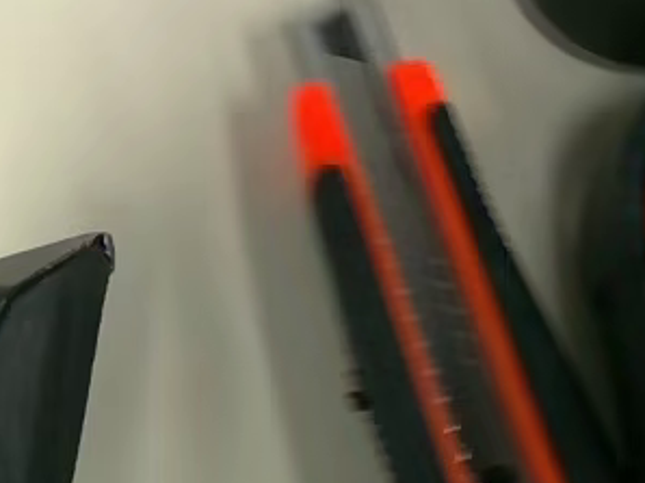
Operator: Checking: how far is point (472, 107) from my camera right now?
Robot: Depth: 15 cm.
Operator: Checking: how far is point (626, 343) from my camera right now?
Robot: Depth: 13 cm.
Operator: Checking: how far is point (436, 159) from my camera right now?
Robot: Depth: 14 cm.
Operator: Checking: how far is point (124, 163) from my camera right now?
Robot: Depth: 15 cm.
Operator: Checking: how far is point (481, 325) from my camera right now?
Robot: Depth: 14 cm.
